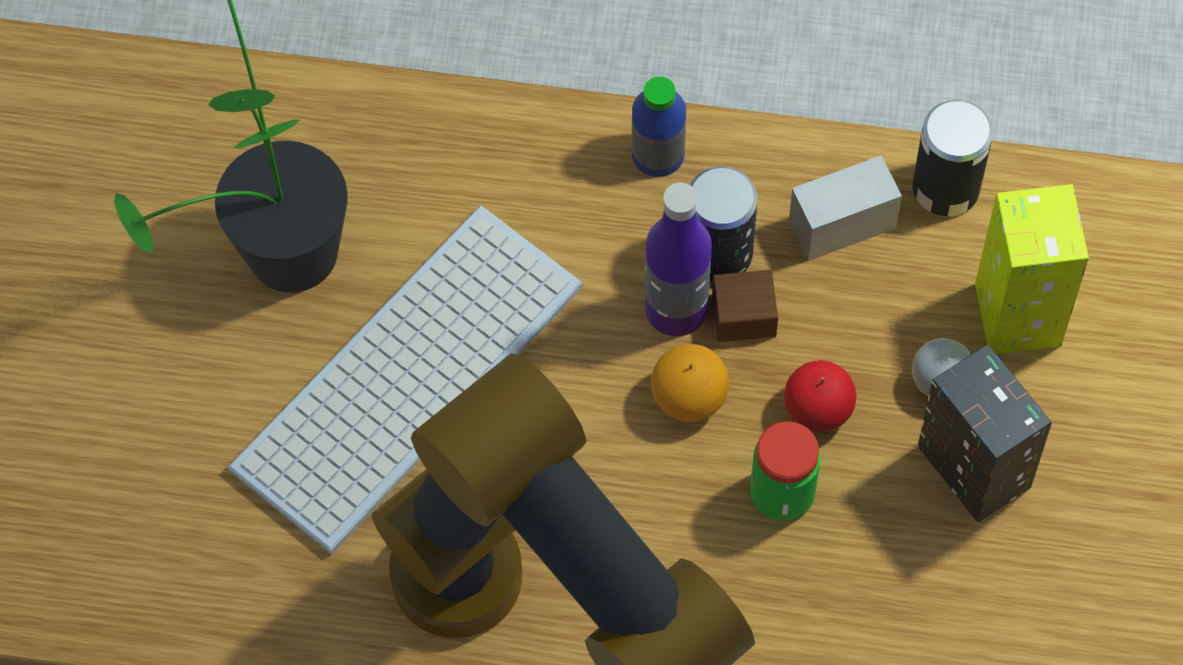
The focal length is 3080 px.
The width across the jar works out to 0.06m.
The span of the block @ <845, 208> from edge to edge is 0.11m.
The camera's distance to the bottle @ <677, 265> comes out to 2.80m.
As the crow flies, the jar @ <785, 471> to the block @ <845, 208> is 0.29m.
